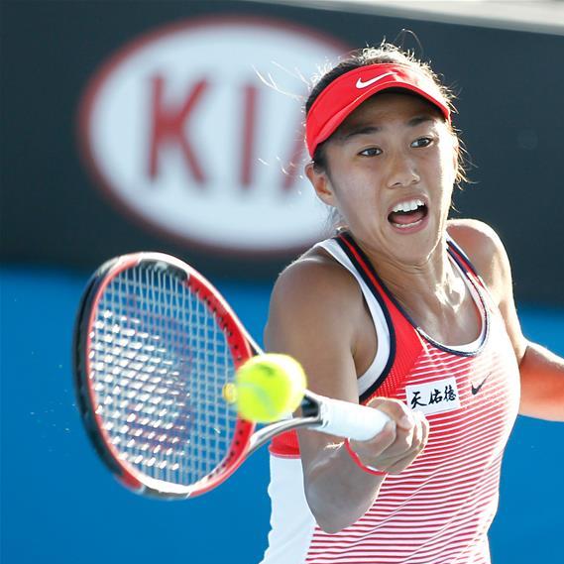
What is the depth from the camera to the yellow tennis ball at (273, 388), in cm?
1477.5
